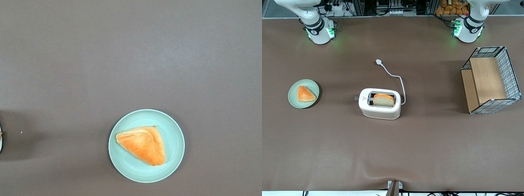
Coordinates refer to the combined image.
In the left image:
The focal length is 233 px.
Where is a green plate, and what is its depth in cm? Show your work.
Position in the image: (173, 146)
Opposite edges: (108, 146), (184, 146)
Apparent span = 184 − 108 = 76 px
Physical span ≈ 20.0 cm
Depth = focal length × physical span ÷ apparent span = 233 × 20.0 ÷ 76 = 61.3 cm
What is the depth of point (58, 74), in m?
0.602
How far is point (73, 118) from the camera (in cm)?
62.2
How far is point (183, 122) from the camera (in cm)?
61.7
